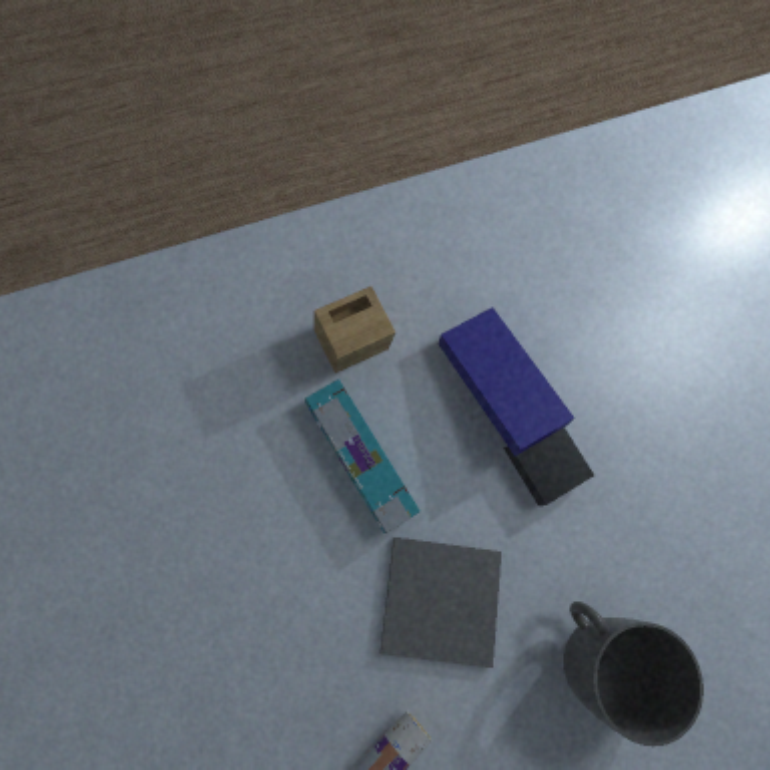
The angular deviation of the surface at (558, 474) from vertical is 90 degrees.
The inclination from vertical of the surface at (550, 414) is 81 degrees.
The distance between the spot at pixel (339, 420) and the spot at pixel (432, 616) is 20.7 centimetres.
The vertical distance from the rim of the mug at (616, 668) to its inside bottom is 7.0 centimetres.
